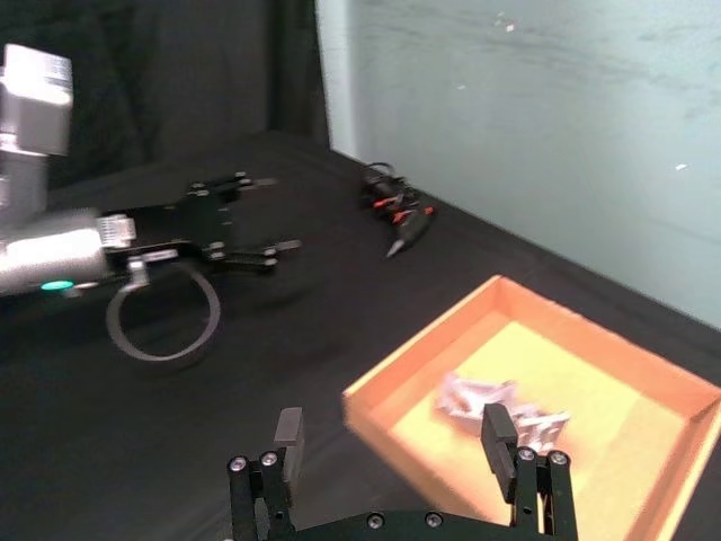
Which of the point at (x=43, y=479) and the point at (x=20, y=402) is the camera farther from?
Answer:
the point at (x=20, y=402)
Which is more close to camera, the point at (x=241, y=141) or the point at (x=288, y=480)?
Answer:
the point at (x=288, y=480)
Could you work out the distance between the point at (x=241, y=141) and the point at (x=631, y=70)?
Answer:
about 63.4 cm
